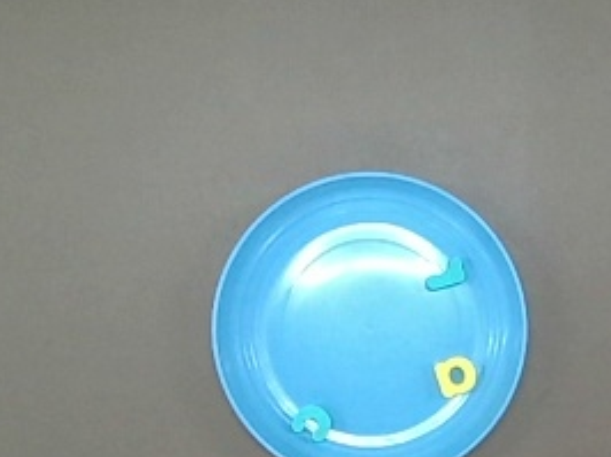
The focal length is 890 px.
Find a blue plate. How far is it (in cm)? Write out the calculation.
Location: (373, 315)
Endpoints: (258, 218), (479, 439)
Span in pixels = √((479 − 258)² + (439 − 218)²) = 313 px
Real span ≈ 19.8 cm
Depth = focal length × real span / span in pixels = 890 × 19.8 / 313 = 56.3 cm
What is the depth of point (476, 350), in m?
0.580
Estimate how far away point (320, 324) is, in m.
0.577
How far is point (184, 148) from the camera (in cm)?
57.4
